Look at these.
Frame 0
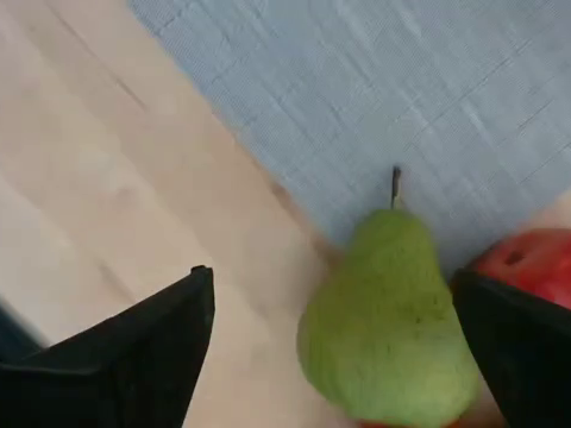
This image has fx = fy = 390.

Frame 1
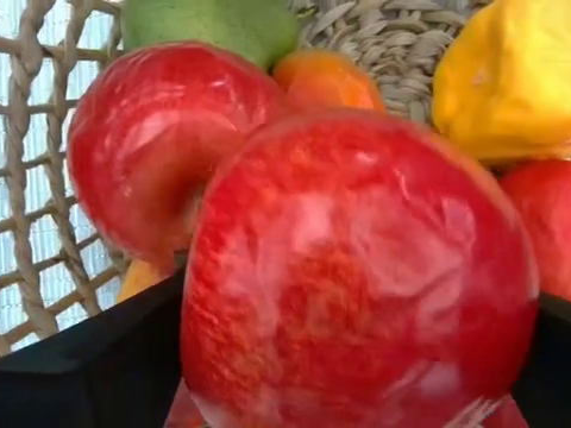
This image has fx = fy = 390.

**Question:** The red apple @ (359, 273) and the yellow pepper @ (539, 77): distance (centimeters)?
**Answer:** 13.4 cm

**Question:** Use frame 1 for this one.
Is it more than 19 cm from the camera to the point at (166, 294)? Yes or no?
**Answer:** no

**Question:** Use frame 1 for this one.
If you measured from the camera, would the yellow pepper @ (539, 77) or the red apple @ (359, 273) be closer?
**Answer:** the red apple

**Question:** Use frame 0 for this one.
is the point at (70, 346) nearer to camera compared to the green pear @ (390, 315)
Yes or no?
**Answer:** yes

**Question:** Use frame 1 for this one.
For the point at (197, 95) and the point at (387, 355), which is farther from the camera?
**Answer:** the point at (197, 95)

